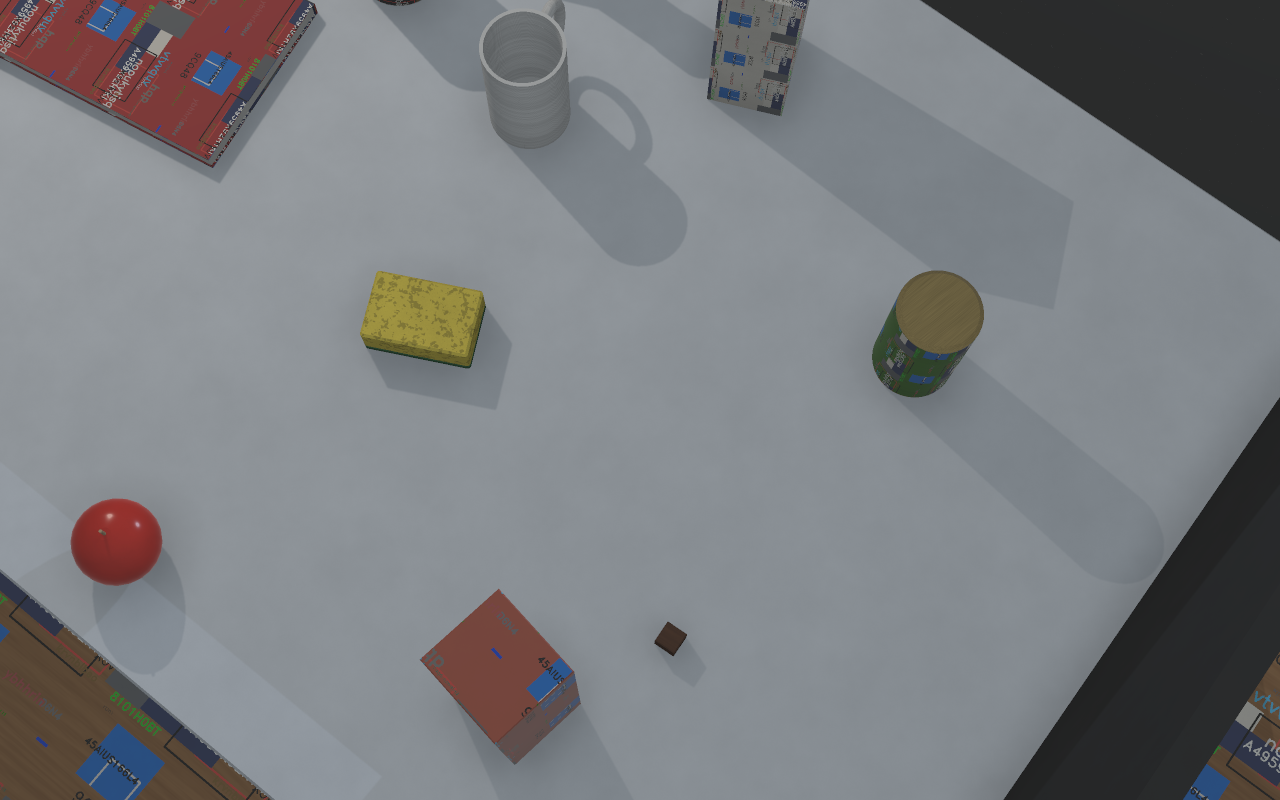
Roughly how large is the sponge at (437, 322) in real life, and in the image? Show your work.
Real size ≈ 9.2 cm
Endpoints: (367, 308), (479, 331)
Size in the image = sqrt((479 - 367)^2 + (331 - 308)^2) = 114 px
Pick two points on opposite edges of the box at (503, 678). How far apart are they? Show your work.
Real size ≈ 6.7 cm
Endpoints: (467, 712), (545, 641)
Size in the image = sqrt((545 - 467)^2 + (712 - 641)^2) = 105 px
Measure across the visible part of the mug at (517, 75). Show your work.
Real size ≈ 6.6 cm
Endpoints: (483, 77), (567, 73)
Size in the image = sqrt((567 - 483)^2 + (77 - 73)^2) = 84 px
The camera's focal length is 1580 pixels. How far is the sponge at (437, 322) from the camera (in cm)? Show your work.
Distance from the camera = focal length * real size / size in the image = 1580 * 9.2 / 114 = 127.5 cm
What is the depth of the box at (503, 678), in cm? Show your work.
Distance from the camera = focal length * real size / size in the image = 1580 * 6.7 / 105 = 100.8 cm
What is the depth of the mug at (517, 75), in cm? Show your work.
Distance from the camera = focal length * real size / size in the image = 1580 * 6.6 / 84 = 124.1 cm
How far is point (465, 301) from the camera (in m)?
1.263
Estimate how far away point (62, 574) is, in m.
1.229
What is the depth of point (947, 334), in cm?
116.7
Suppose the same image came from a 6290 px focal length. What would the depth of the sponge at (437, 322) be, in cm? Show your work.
Distance from the camera = focal length * real size / size in the image = 6290 * 9.2 / 114 = 507.6 cm
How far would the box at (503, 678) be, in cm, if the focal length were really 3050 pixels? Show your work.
Distance from the camera = focal length * real size / size in the image = 3050 * 6.7 / 105 = 194.6 cm
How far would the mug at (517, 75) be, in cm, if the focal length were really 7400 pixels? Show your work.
Distance from the camera = focal length * real size / size in the image = 7400 * 6.6 / 84 = 581.4 cm
